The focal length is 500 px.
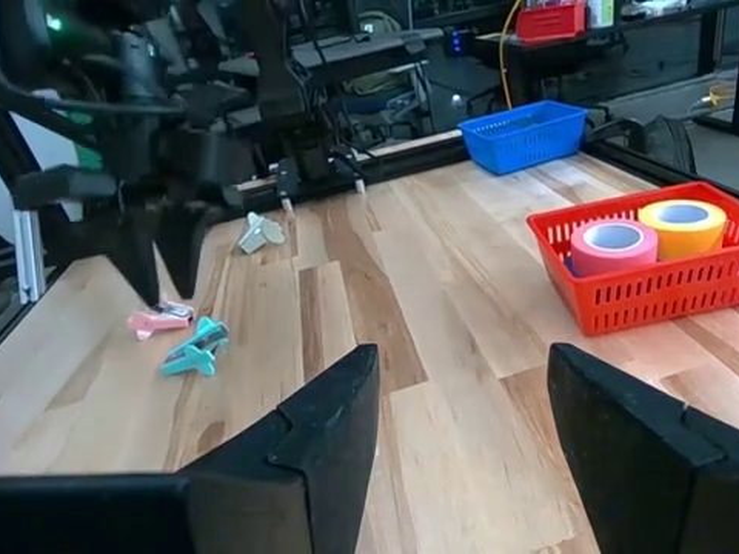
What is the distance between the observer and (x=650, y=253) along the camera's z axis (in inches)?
12.81

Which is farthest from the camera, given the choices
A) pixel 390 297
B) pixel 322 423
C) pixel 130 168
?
pixel 390 297

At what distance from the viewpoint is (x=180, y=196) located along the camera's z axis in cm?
42.1

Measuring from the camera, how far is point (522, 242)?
19.29 inches

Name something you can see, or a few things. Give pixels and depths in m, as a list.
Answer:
- pink staple remover (160,322): 0.496 m
- red basket (661,285): 0.319 m

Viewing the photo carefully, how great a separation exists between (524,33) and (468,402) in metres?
2.514

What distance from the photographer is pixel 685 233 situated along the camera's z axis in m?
0.334

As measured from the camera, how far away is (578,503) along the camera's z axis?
0.240m

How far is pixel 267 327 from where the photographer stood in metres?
0.463

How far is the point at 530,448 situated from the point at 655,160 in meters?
0.444

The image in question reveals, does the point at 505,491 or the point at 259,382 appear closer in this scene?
the point at 505,491

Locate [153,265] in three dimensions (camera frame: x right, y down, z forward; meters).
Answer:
(-0.164, -0.009, 0.402)

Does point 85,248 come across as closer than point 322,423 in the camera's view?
No

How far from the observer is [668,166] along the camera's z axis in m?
0.534

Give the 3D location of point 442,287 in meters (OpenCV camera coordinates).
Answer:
(0.067, 0.009, 0.452)

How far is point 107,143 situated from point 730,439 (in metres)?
0.406

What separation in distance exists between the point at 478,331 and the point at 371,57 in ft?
3.160

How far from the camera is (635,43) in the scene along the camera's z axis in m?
4.065
